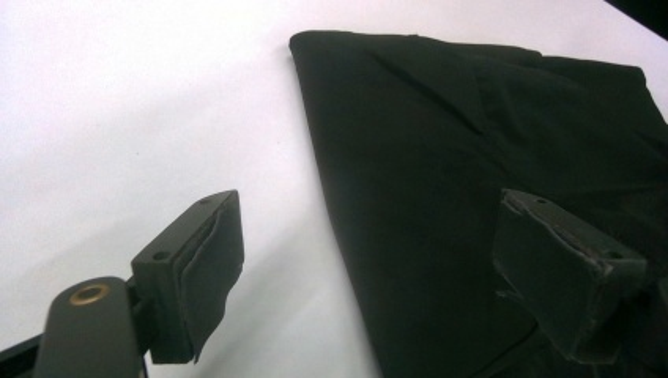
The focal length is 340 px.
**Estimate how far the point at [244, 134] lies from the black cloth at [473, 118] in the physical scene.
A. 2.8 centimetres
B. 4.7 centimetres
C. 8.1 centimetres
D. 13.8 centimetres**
D. 13.8 centimetres

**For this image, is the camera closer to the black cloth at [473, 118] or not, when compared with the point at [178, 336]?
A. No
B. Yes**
A. No

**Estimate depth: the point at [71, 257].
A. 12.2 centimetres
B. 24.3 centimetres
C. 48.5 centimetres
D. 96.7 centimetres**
A. 12.2 centimetres

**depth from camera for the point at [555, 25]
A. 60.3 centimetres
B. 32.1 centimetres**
B. 32.1 centimetres

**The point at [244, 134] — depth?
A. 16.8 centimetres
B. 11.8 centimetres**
A. 16.8 centimetres

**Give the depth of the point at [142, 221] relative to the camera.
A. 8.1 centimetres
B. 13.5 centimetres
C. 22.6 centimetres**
B. 13.5 centimetres

